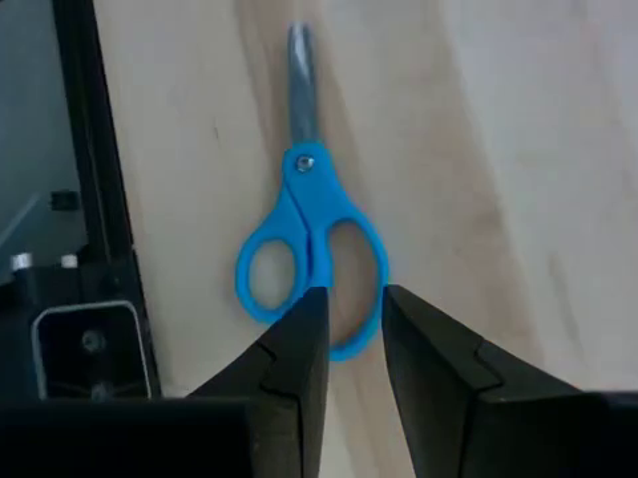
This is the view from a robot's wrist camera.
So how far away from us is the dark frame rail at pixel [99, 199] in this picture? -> Looks like 7.2 in.
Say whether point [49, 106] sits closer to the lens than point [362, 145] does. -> no
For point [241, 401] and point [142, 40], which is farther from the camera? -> I think point [142, 40].
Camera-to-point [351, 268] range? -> 6.3 in or so.
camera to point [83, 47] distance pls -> About 7.5 in.
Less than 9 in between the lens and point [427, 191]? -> yes
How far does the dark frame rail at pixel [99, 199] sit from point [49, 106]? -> Close to 2.0 in.
